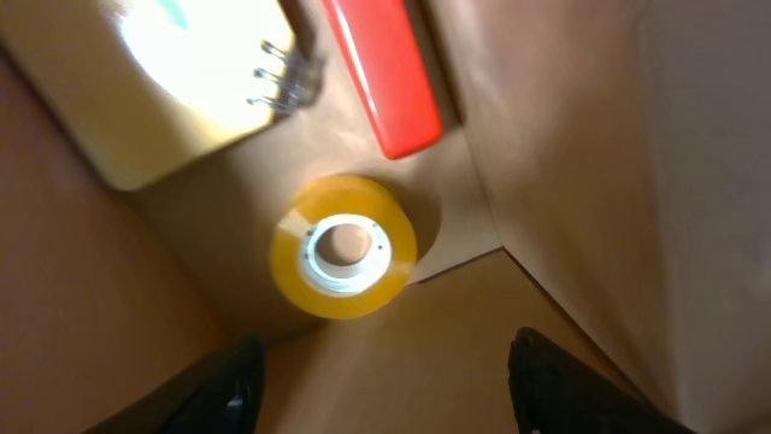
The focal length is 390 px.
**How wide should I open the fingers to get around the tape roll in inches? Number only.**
2.2

